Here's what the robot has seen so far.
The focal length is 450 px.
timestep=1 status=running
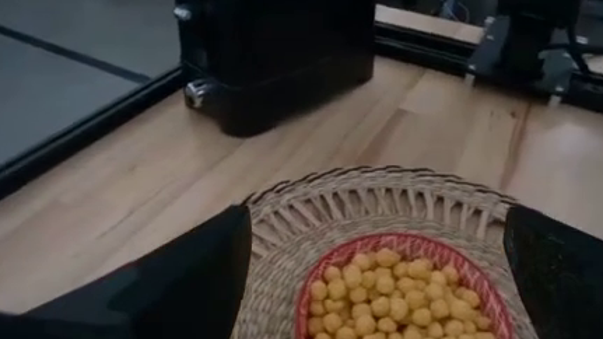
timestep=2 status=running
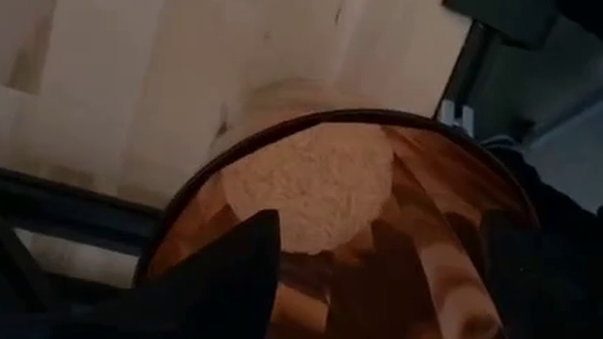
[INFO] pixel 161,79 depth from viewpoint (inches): 9.4
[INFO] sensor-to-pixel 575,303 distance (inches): 2.6
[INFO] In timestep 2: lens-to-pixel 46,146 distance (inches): 9.7
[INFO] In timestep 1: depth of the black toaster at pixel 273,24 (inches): 17.5
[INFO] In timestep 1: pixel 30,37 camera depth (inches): 106.7
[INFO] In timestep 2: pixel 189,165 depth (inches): 10.0
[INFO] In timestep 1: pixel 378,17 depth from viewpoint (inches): 29.1
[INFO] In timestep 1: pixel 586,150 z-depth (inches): 18.4
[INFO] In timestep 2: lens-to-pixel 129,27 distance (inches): 9.0
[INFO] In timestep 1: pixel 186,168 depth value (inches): 17.8
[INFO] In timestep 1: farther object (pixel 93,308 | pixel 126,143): pixel 126,143
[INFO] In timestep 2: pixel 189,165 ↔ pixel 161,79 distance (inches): 1.9
